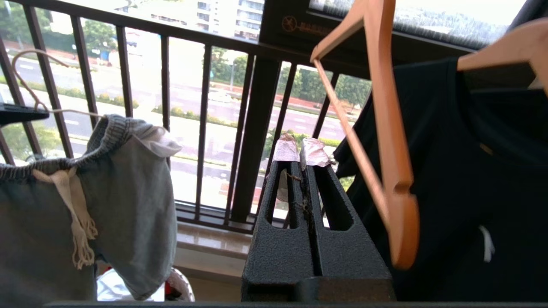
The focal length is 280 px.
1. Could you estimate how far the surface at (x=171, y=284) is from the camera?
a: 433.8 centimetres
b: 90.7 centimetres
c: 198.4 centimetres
b: 90.7 centimetres
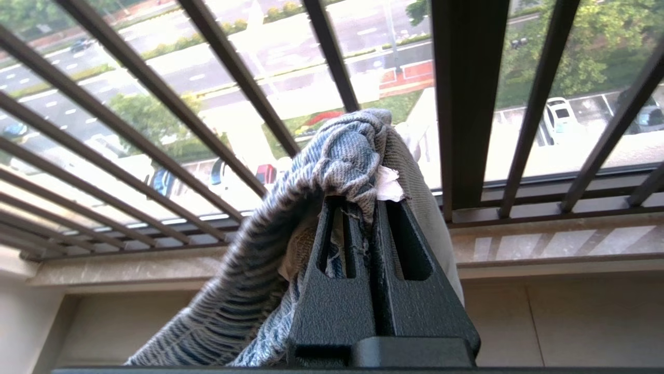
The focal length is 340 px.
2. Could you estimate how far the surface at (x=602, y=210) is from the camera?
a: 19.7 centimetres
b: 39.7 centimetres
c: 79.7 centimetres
c: 79.7 centimetres
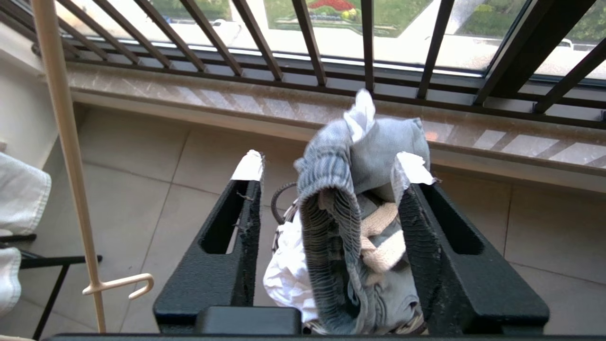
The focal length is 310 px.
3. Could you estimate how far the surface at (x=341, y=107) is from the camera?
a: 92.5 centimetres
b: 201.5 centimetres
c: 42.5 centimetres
a: 92.5 centimetres
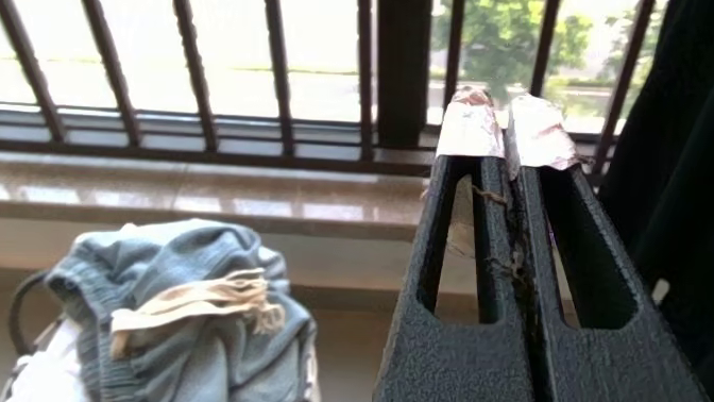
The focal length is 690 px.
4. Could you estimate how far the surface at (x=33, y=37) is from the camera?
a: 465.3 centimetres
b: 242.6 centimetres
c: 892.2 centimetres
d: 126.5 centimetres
d: 126.5 centimetres
